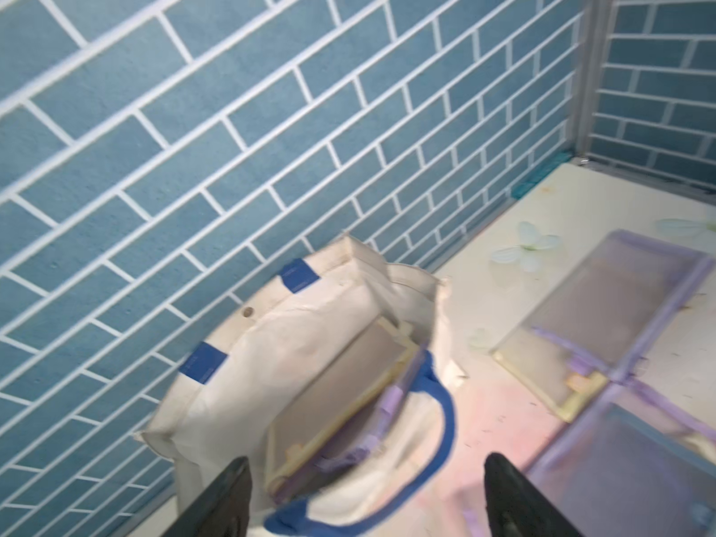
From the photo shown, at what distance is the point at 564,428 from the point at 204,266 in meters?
0.490

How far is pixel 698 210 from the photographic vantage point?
454mm

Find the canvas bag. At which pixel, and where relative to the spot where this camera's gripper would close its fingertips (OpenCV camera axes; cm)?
(302,325), offset (-7.9, 1.9, 31.9)

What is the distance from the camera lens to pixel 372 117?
0.412 m

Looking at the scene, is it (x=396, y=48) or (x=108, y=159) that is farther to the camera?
(x=396, y=48)

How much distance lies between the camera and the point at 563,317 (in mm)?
429

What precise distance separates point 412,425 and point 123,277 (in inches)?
13.82

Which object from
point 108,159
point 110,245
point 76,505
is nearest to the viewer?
point 108,159

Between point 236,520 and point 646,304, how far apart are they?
1.769ft

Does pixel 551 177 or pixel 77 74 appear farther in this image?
pixel 551 177

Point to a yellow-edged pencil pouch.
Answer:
(347, 372)

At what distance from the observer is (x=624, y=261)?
0.447 meters

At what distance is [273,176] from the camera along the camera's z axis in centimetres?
38.3

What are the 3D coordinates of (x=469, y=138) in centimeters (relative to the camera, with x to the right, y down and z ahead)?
(19.0, -20.4, 51.5)

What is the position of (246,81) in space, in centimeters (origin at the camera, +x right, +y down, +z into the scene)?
(-11.4, -18.0, 32.6)

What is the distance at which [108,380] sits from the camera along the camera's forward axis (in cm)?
40.0

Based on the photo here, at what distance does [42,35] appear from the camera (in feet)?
0.823

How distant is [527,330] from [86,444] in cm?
65.6

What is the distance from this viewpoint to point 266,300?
374 millimetres
